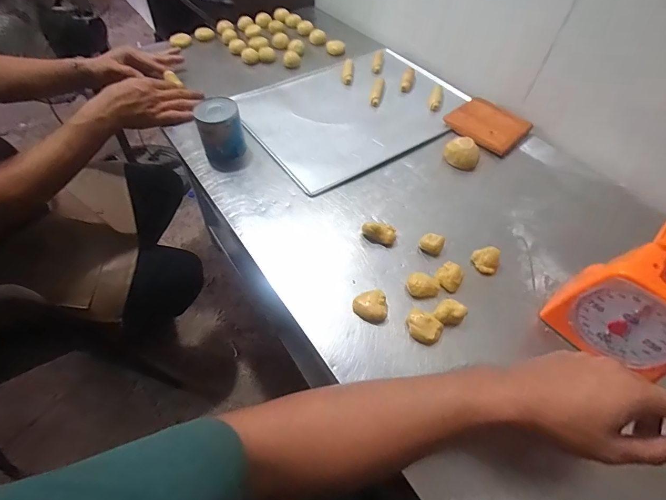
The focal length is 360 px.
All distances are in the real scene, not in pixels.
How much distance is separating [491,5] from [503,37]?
0.219 feet

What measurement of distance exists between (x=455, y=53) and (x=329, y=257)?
599 millimetres

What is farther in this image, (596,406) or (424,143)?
(424,143)

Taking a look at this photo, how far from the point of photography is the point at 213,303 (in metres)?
1.31

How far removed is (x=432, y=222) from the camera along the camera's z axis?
55.9cm

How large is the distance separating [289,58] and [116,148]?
119.4cm

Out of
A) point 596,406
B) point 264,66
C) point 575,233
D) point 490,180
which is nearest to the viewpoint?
point 596,406

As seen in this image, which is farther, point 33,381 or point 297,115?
point 33,381

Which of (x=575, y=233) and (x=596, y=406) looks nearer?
(x=596, y=406)

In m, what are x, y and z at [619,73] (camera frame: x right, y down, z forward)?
(0.486, -0.300, 0.609)

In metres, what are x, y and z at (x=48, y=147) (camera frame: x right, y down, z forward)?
(-0.478, -0.173, 0.573)

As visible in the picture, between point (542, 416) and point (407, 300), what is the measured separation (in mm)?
194

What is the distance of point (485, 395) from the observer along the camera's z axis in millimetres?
319

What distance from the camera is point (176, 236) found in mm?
1430

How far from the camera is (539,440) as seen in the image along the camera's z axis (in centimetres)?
44.2

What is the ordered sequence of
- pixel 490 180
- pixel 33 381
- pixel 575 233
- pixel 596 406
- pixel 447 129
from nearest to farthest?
1. pixel 596 406
2. pixel 575 233
3. pixel 490 180
4. pixel 447 129
5. pixel 33 381

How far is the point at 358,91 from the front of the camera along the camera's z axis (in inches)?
30.57

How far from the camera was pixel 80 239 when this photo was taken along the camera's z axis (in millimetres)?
764

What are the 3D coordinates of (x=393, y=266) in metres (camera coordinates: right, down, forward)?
(0.084, 0.021, 0.502)

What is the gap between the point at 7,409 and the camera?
1095 mm

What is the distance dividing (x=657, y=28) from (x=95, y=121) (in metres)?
0.94

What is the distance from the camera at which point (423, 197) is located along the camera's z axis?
1.920 feet

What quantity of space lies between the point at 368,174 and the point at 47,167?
563 mm
